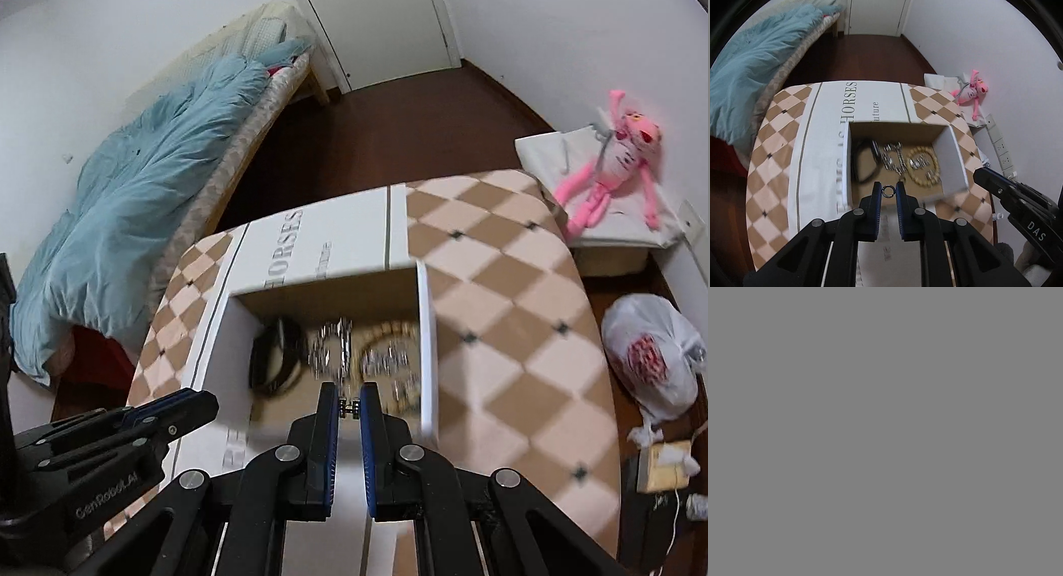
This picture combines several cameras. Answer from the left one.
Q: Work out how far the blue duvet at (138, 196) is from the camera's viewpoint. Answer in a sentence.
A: From the viewpoint of this photo, the blue duvet at (138, 196) is 48.9cm away.
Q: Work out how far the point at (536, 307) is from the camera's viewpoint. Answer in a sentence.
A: From the viewpoint of this photo, the point at (536, 307) is 23.6cm away.
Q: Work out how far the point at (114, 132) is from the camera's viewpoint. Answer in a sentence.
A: From the viewpoint of this photo, the point at (114, 132) is 150.1cm away.
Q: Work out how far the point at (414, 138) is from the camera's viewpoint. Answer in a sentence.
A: From the viewpoint of this photo, the point at (414, 138) is 129.8cm away.
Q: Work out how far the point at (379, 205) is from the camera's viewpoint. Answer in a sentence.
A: From the viewpoint of this photo, the point at (379, 205) is 38.2cm away.
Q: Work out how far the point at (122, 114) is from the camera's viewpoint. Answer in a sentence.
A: From the viewpoint of this photo, the point at (122, 114) is 173.3cm away.
